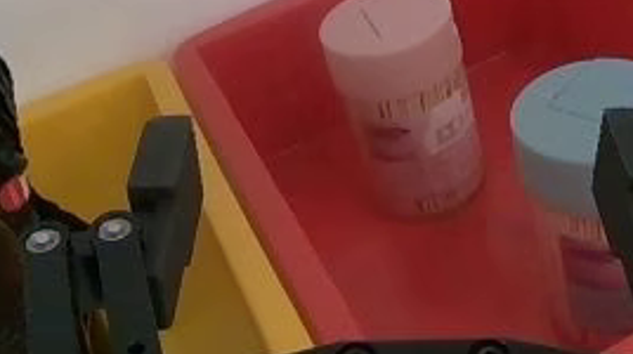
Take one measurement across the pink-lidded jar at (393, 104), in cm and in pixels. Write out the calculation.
True size ≈ 4.5 cm
Opposite edges: (350, 116), (466, 85)
Size in the image = √((466 - 350)² + (116 - 85)²) = 120 px
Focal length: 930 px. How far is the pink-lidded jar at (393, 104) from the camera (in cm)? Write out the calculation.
Depth = focal length × true size / size in the image = 930 × 4.5 / 120 = 34.9 cm
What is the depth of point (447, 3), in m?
0.347
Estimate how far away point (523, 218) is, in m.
0.364
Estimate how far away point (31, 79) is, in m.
0.372
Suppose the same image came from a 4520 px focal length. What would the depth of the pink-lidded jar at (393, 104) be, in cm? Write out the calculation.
Depth = focal length × true size / size in the image = 4520 × 4.5 / 120 = 169.5 cm
